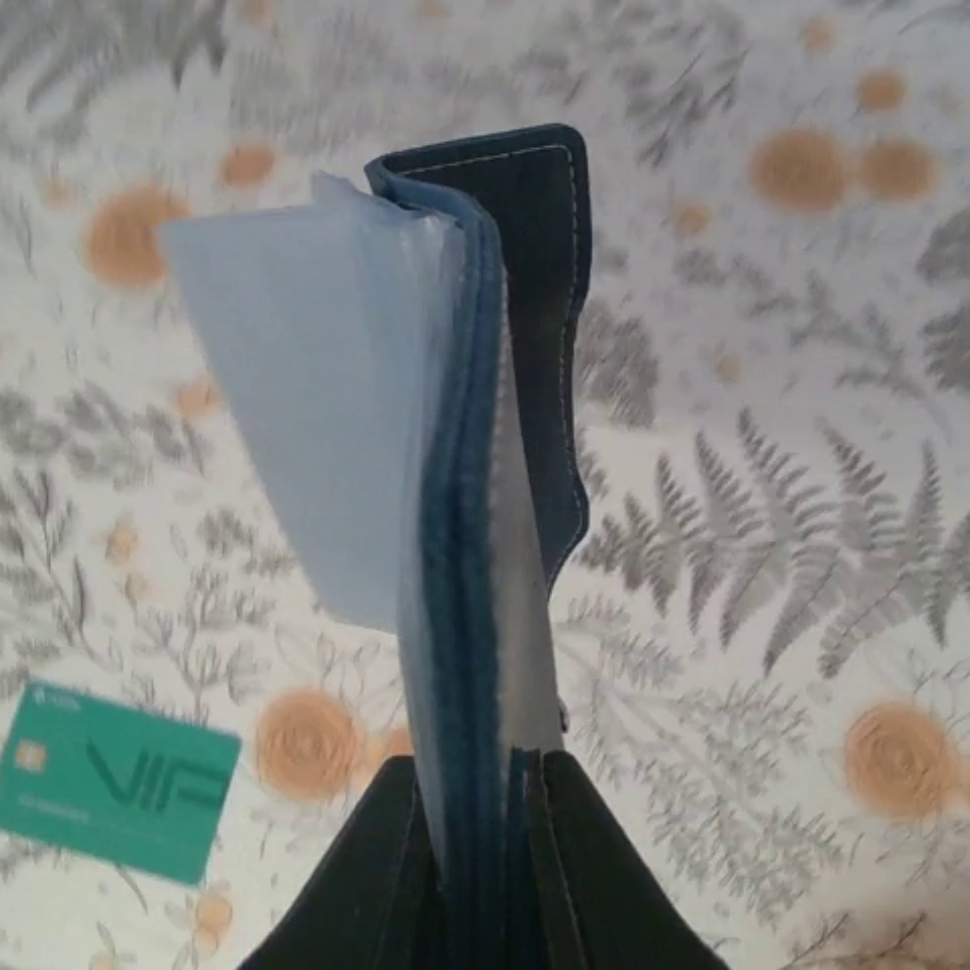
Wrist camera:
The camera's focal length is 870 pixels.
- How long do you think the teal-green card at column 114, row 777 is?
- 8.4 cm.
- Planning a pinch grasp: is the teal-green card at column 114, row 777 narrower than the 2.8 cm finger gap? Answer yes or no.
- No.
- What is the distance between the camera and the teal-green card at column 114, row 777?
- 31.5 cm.
